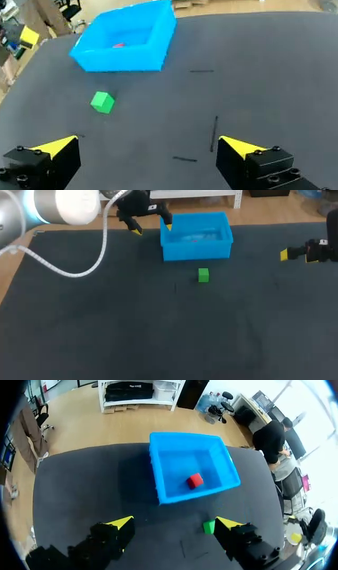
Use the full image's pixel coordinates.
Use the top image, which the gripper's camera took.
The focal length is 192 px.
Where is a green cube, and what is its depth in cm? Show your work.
Position in the image: (102, 102)
Endpoints: (92, 97), (113, 107)
Apparent span = √((113 - 92)² + (107 - 97)²) = 23 px
Real span ≈ 4.5 cm
Distance = focal length · real span / apparent span = 192 · 4.5 / 23 = 37.6 cm
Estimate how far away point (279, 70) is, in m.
0.279
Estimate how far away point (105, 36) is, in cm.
53.3
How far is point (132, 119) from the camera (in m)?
0.332
